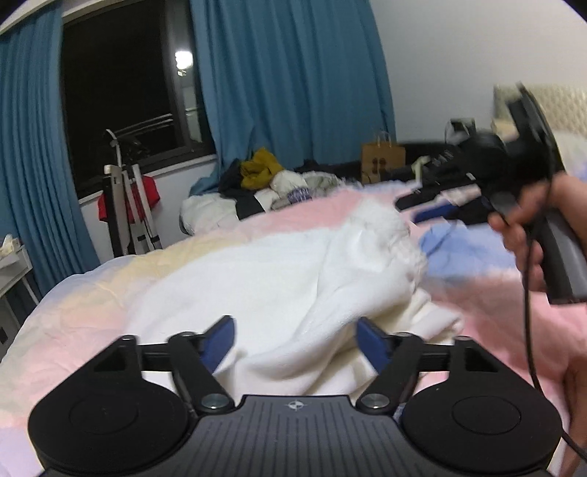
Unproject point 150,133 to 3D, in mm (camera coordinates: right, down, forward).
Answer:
(-1048, -842, 1620)

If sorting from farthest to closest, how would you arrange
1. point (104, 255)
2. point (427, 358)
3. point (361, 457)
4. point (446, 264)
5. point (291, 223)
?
point (104, 255)
point (291, 223)
point (446, 264)
point (427, 358)
point (361, 457)

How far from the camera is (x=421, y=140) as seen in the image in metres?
1.820

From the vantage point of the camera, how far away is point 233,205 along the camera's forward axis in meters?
1.335

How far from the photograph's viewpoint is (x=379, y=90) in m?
1.859

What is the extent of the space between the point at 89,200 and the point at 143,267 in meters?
1.414

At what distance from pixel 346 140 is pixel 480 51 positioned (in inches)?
47.54

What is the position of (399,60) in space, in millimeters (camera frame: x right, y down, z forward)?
(790, -1499, 1659)

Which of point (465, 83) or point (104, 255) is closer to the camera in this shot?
point (465, 83)

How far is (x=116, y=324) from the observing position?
36.9 cm

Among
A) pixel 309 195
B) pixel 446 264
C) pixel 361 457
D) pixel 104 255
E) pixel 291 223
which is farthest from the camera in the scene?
pixel 104 255

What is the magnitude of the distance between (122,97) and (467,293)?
2204mm

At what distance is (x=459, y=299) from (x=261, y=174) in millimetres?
1191

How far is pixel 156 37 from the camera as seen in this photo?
1374mm

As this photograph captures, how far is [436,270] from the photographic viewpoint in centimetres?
41.3

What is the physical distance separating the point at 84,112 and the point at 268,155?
146.0 cm

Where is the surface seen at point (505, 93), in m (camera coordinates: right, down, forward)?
(1.202, -0.924, 1.050)

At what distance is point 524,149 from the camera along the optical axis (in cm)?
18.7

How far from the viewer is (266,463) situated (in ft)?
0.144

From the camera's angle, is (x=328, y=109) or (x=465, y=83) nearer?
(x=465, y=83)

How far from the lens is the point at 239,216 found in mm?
1263

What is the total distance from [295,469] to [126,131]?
2127 millimetres

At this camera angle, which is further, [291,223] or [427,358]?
[291,223]
